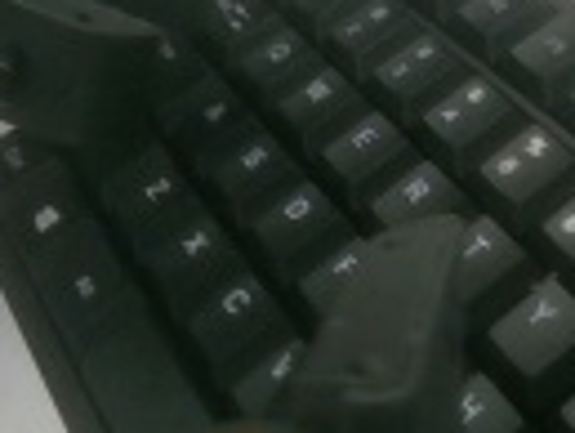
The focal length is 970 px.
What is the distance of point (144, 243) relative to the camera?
0.202m

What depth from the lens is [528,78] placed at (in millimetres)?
184

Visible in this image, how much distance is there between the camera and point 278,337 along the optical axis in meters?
0.173

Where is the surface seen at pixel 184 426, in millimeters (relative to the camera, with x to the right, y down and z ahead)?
(-16, 35, 172)

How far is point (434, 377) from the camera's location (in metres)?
0.077

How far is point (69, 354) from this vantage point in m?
0.196

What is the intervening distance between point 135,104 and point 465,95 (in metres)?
0.060

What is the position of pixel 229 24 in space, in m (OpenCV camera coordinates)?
(-0.012, -0.044, 0.231)

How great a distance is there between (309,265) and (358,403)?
11.0cm

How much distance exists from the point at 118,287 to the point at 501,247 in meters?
0.076

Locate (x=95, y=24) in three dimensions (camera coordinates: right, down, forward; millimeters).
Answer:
(-28, -30, 165)

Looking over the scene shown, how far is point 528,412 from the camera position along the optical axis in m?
0.146

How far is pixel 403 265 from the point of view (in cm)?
9.0

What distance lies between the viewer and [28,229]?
219mm

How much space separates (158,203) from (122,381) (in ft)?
0.128

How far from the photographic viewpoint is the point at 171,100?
0.225 metres
